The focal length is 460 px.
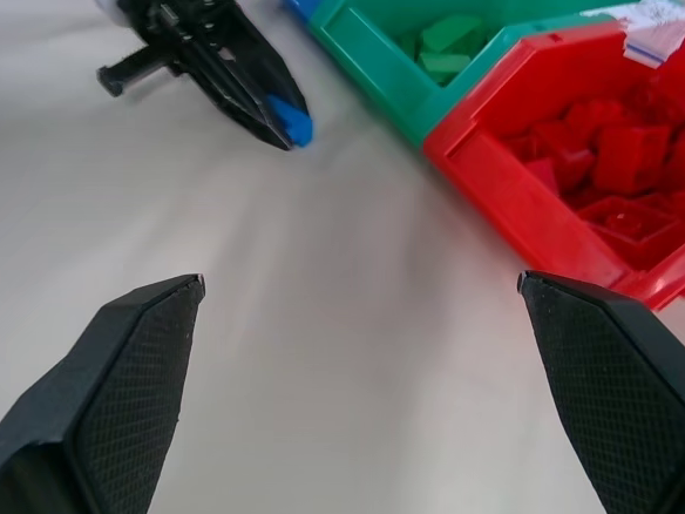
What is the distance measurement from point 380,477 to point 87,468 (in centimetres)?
11.9

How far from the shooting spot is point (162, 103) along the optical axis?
25.6 centimetres

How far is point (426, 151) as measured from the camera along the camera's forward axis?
0.738 ft

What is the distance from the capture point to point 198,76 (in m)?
0.233

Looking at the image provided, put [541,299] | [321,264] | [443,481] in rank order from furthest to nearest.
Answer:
[321,264] > [443,481] > [541,299]

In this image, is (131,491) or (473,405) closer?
(131,491)

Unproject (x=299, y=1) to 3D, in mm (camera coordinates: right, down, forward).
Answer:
(-26, -158, 282)

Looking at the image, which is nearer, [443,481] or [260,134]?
[443,481]

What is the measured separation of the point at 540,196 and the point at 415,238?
0.191 feet

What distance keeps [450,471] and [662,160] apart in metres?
0.194

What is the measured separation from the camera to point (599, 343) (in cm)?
7.4

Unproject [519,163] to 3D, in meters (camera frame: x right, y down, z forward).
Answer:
(0.077, -0.041, 0.202)

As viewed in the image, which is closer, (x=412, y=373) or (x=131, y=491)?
(x=131, y=491)

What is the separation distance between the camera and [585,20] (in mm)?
221

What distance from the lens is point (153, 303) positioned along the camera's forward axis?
76mm

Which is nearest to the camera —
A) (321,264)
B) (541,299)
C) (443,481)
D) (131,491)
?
(131,491)

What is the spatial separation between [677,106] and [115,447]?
0.312 m

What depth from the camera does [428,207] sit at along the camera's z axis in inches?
9.28

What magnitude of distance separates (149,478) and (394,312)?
13.6 centimetres

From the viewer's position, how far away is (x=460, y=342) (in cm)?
19.1

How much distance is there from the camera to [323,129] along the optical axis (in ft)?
0.856

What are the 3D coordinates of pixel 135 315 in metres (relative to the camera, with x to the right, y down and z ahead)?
(-0.032, 0.009, 0.071)

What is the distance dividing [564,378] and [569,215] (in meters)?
0.120
